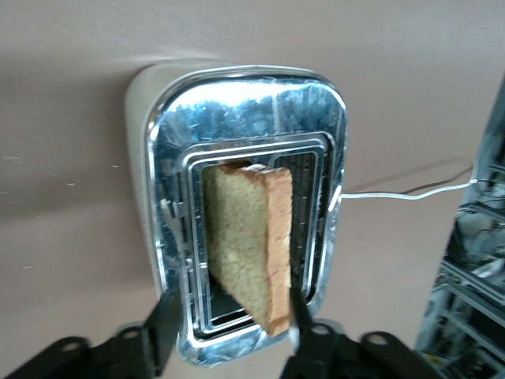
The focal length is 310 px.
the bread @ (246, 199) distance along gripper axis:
2.3 cm.
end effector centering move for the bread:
Right 0.6 cm; up 5.2 cm.
